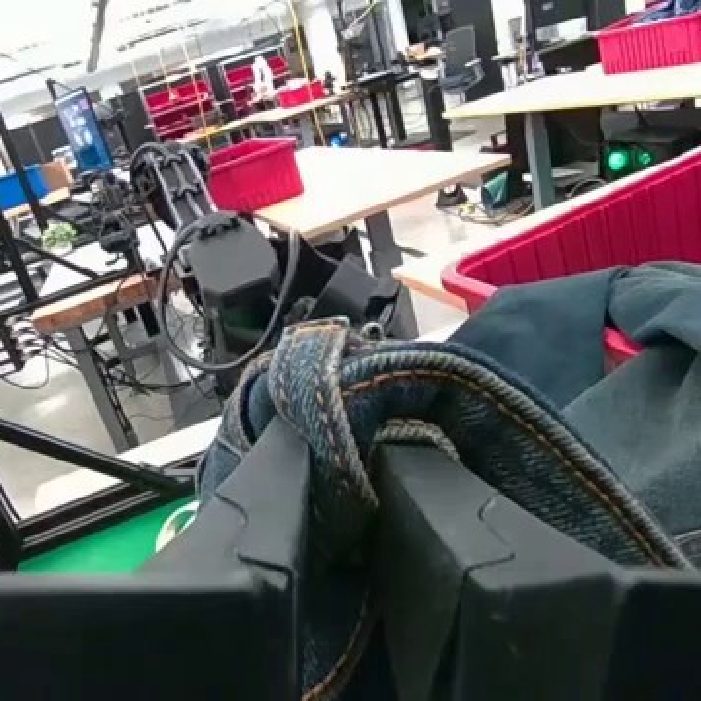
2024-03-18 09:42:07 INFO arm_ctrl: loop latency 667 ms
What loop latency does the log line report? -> 667 ms
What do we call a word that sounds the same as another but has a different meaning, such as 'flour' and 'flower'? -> It is called a homophone.
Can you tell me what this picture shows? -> A black gripper holds a piece of denim in a bright workshop-like room with tables, red bins and robotic equipment.
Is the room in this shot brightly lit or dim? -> Brightly lit
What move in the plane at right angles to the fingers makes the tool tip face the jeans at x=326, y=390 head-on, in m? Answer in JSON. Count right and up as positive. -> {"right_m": -0.001, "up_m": 0.017}
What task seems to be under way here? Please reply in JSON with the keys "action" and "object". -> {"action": "gripping and handling", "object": "denim garment"}
